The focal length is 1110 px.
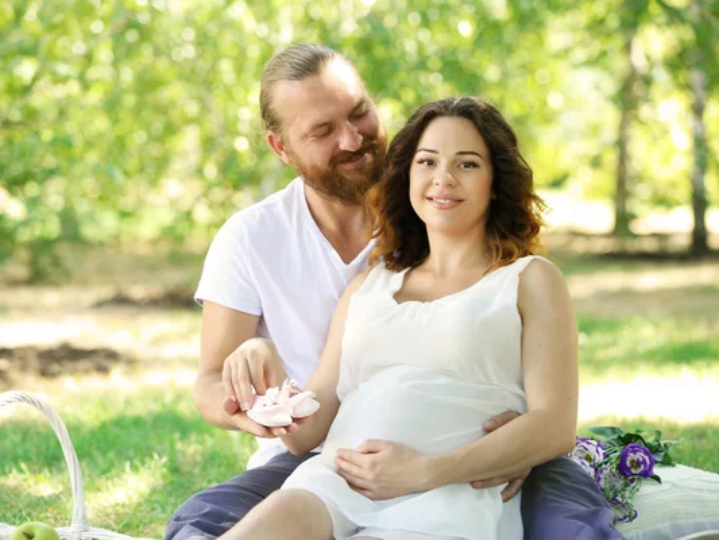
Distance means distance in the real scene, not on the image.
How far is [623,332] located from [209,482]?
4058 millimetres

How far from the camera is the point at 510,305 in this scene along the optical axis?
2834 millimetres

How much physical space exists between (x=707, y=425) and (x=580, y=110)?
34.8 feet

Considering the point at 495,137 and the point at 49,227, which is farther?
the point at 49,227

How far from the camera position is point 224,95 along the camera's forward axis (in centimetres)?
869

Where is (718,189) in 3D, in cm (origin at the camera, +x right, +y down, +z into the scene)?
(400, -90, 1235)

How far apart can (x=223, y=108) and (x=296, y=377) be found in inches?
225

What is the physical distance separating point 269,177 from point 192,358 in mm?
1858

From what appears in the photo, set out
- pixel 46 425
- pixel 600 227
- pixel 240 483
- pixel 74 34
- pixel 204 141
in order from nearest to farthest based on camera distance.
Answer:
pixel 240 483 < pixel 46 425 < pixel 74 34 < pixel 204 141 < pixel 600 227

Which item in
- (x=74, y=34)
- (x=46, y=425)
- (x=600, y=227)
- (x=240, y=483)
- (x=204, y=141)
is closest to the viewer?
(x=240, y=483)

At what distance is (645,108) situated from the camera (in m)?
11.8

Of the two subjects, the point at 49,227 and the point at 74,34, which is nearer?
the point at 74,34

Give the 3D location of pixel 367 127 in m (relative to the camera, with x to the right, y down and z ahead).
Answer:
(0.03, -0.44, 3.42)

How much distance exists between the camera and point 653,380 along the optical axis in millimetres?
6163

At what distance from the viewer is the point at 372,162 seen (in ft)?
11.2

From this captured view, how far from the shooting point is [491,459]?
270cm

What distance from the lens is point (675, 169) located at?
502 inches

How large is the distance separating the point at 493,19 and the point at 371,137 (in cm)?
498

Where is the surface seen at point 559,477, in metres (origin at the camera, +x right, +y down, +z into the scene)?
(0.53, 0.55, 2.92)

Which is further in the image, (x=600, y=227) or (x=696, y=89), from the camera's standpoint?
(x=600, y=227)

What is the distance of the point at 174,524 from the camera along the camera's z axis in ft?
9.25

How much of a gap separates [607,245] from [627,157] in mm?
1105

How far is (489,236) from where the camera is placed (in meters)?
3.11
